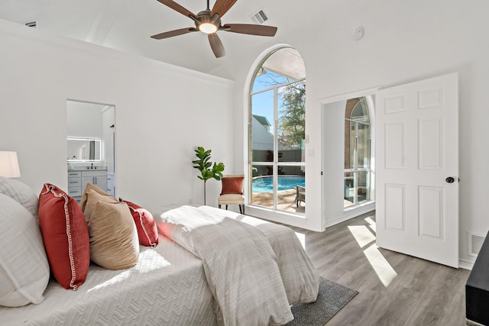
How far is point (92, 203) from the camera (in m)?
1.588
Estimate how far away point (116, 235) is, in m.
1.381
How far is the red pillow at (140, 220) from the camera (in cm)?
173.9
